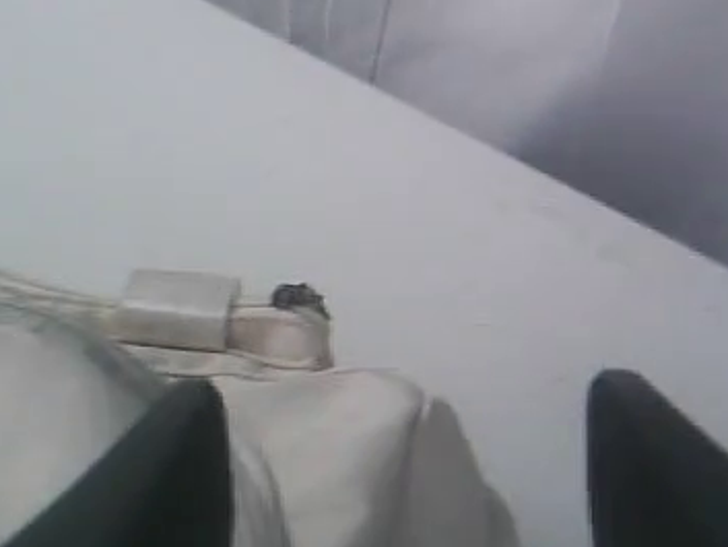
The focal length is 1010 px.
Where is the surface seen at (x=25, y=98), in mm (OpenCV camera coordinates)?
(-214, -111, 643)

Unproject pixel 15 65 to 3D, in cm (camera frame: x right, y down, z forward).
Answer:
(-22.6, -13.6, 66.0)

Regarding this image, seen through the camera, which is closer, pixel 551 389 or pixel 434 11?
pixel 551 389

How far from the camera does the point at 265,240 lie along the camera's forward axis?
1.945 feet

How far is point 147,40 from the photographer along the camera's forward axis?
27.16 inches

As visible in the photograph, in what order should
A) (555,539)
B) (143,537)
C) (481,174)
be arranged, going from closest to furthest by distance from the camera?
(143,537)
(555,539)
(481,174)

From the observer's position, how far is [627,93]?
0.644 metres

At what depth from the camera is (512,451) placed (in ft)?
1.727

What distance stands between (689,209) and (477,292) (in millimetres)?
189

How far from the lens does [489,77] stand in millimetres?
702

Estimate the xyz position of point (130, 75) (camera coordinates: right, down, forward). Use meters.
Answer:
(-0.154, -0.131, 0.666)

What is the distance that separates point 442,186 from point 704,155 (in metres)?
0.171

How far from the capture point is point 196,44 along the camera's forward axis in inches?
27.25

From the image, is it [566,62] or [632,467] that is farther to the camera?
[566,62]

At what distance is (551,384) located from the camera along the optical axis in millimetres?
553

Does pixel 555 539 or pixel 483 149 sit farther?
pixel 483 149

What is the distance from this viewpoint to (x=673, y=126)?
0.642 metres

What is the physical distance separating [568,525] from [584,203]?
21.6 centimetres

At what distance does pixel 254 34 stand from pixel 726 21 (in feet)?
1.041

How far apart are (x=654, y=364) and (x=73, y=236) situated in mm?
333

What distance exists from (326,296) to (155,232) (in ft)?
0.349

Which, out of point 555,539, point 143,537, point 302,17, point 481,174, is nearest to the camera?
point 143,537

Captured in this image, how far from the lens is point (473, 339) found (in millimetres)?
565
